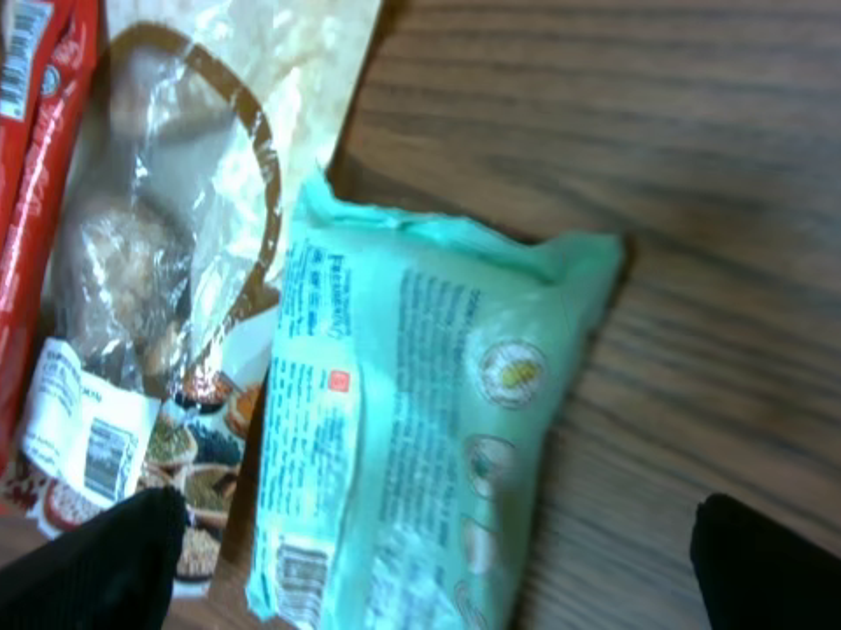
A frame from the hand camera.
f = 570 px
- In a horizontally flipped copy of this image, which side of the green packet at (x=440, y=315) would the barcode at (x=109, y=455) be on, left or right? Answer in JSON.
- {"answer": "right"}
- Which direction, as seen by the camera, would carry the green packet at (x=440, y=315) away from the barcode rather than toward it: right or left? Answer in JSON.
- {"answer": "right"}
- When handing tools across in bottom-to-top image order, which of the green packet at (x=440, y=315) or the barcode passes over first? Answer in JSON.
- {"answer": "the barcode"}
